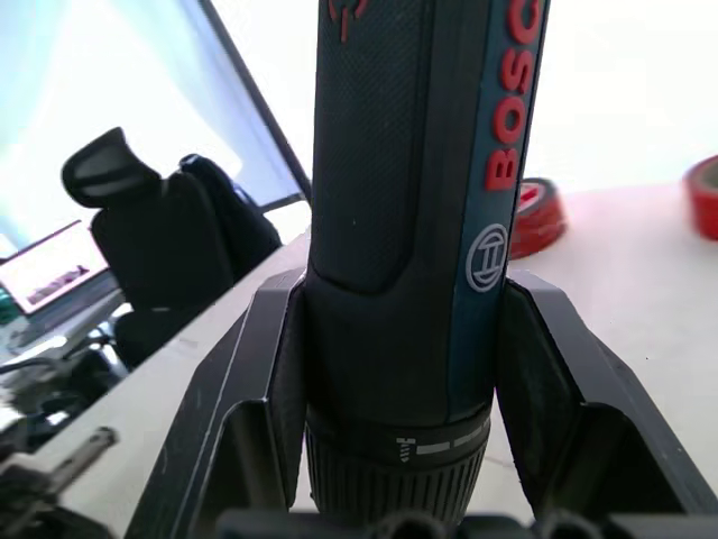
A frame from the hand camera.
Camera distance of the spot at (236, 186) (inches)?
around 44.1 in

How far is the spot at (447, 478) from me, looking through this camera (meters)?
around 0.082 m

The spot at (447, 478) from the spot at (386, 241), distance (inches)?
around 1.9 in

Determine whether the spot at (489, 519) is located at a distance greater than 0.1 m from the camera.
no

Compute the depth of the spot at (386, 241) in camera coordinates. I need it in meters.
around 0.067 m

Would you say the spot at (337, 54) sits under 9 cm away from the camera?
yes

